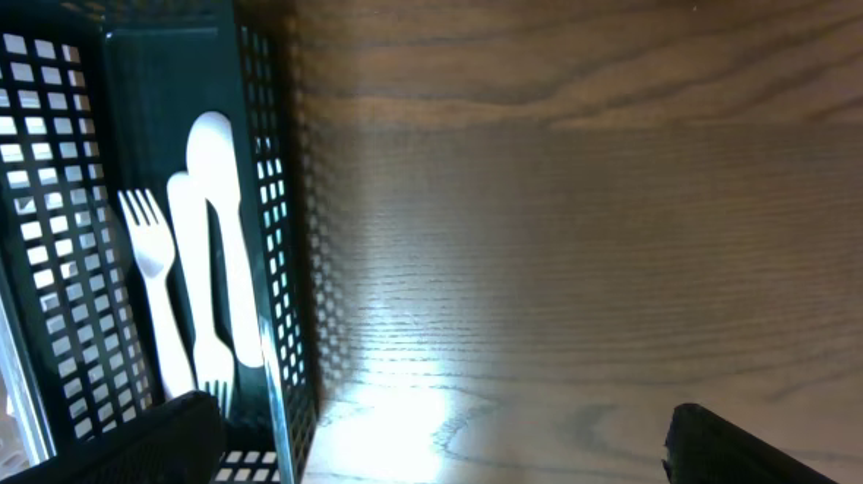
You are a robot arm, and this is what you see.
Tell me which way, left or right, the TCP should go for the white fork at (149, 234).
Left.
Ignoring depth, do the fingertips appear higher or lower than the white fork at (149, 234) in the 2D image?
Lower.
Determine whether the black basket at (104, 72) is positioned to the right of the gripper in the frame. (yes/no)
No.
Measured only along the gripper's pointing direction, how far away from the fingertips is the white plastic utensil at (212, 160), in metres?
0.200 m.
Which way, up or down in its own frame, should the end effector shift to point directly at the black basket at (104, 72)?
Up.
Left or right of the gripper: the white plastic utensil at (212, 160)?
Left.
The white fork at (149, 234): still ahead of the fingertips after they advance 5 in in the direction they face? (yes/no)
Yes.
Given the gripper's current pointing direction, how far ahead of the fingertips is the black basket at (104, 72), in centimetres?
21.3 cm.
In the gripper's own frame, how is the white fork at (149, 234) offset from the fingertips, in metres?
0.178 m left, then 0.033 m down, then 0.194 m forward.
